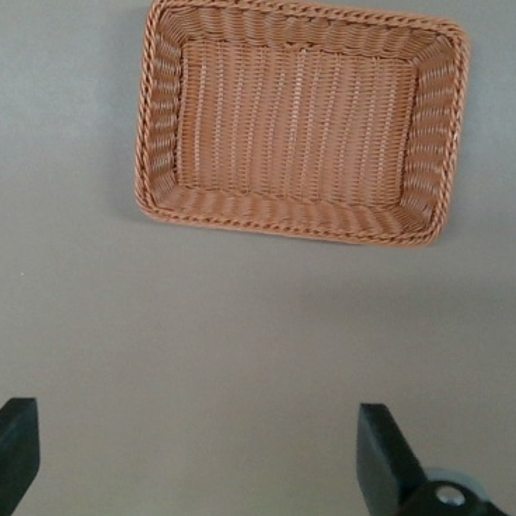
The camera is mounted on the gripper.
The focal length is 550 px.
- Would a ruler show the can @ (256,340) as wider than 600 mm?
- Can't see any can.
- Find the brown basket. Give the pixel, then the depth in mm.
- (303,118), 640 mm
